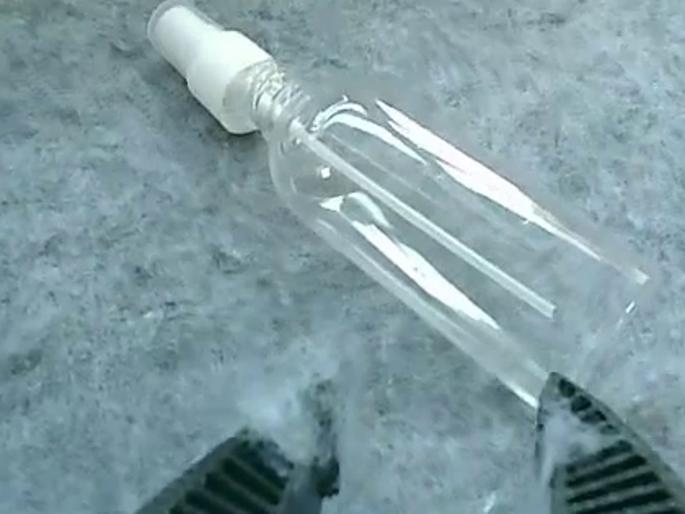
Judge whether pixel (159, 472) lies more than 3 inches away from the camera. Yes
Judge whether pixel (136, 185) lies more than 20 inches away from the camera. No
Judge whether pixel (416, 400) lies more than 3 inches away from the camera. Yes
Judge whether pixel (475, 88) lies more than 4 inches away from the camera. Yes
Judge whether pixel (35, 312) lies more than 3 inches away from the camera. Yes
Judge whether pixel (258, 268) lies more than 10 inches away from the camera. No
